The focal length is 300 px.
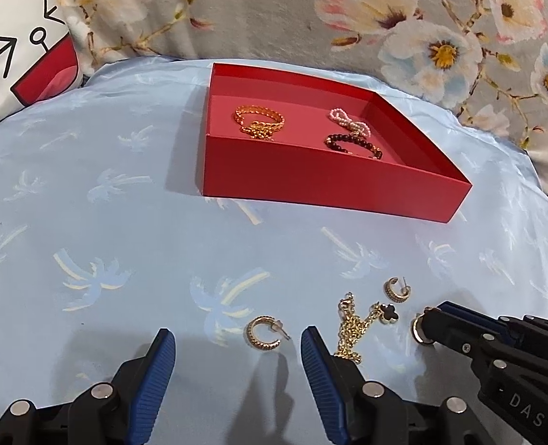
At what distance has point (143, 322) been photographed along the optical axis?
127 millimetres

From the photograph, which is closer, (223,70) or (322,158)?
(322,158)

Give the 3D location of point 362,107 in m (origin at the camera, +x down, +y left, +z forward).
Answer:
(-0.179, -0.140, 0.421)

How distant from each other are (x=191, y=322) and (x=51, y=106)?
1.277ft

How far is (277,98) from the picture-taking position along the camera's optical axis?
15.67 inches

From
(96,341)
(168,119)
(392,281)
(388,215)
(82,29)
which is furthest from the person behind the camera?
(82,29)

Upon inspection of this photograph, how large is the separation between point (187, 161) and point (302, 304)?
0.159 metres

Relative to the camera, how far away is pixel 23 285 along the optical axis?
0.392 ft

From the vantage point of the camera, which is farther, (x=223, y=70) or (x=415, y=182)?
(x=223, y=70)

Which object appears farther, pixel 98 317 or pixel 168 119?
pixel 168 119

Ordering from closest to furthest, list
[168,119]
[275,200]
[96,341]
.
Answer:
[96,341]
[275,200]
[168,119]

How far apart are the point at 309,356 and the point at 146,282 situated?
0.094m

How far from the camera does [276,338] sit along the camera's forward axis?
13.8 cm

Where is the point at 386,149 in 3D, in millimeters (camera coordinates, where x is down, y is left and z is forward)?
(-97, -148, 360)

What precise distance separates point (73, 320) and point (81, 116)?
28.8 centimetres

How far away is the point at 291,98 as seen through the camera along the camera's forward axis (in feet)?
1.315

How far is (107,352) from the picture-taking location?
11.0 cm

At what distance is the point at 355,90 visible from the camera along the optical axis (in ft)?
1.322

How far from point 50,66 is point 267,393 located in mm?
537

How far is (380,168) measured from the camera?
21.2 cm

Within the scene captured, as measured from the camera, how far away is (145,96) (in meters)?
0.343

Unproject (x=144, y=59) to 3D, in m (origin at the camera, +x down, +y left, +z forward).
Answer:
(-0.315, 0.228, 0.456)

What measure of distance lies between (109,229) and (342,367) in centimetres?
15.7
